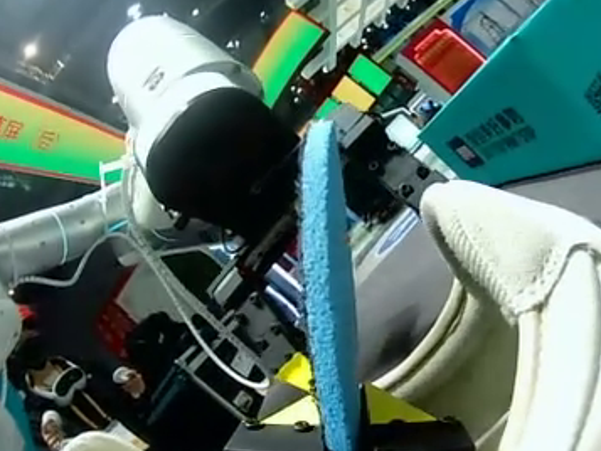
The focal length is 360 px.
Distance to pixel (265, 54) exceeds distance to pixel (152, 347) by how much? 4.97 m
Distance to pixel (260, 44) exceeds distance to pixel (51, 155) by how much? 2.04 m
Distance to pixel (123, 12) exceeds distance to pixel (450, 371) by how much? 4.37 m
How far is pixel (152, 347) from pixel (265, 54)? 6.57 m
What's the distance between pixel (100, 98) and pixel (51, 155)? 1.30 m
What's the as-the-crow-flies distance from pixel (450, 371) to pixel (260, 44)? 7.84 m
